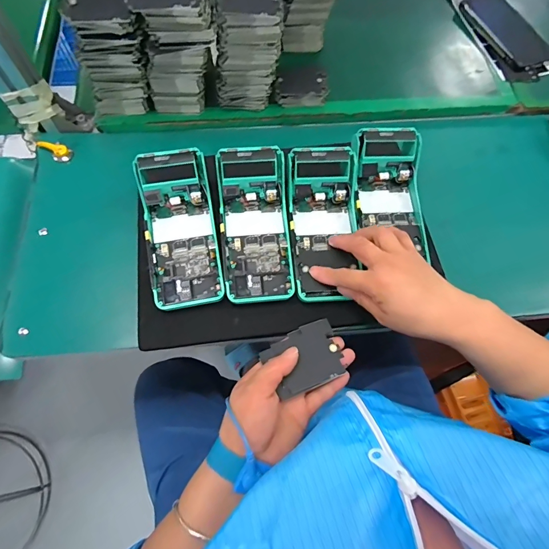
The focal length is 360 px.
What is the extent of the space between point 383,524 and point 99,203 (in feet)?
1.476

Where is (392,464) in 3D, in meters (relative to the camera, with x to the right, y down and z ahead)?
(0.073, 0.118, 0.226)

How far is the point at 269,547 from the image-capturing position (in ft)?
0.664

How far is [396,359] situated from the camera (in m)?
0.591

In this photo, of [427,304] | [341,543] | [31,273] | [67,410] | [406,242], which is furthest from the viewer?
[67,410]

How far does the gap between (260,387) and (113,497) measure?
3.581 feet

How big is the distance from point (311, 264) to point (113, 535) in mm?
1141

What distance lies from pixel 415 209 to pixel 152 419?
0.501m

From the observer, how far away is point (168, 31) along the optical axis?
38.5cm

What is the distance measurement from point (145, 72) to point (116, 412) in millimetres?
1170

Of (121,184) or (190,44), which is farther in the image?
(121,184)

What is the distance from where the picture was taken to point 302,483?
0.750ft

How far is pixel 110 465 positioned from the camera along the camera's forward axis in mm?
1143

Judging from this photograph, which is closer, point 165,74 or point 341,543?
point 341,543

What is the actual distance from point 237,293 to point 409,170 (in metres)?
0.253

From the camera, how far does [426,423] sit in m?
0.256

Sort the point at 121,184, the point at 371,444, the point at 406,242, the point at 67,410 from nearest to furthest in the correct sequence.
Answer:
the point at 371,444
the point at 406,242
the point at 121,184
the point at 67,410

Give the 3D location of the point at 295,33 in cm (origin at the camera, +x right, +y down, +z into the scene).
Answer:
(3.1, -34.5, 52.0)

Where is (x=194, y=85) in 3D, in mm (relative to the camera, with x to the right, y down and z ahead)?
(-100, -236, 454)

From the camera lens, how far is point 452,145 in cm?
49.2

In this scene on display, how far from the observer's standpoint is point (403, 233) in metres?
0.378

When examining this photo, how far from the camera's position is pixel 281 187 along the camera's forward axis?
1.368 ft

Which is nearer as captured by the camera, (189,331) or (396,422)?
(396,422)
